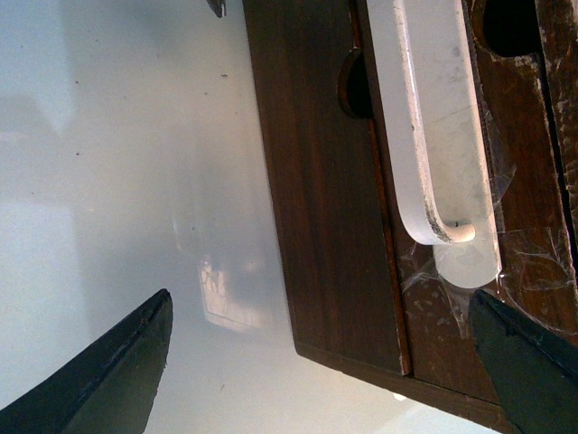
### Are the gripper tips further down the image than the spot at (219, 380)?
no

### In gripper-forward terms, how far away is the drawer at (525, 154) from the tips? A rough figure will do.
roughly 5 centimetres

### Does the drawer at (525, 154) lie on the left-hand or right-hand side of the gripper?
right

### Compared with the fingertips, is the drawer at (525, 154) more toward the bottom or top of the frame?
top

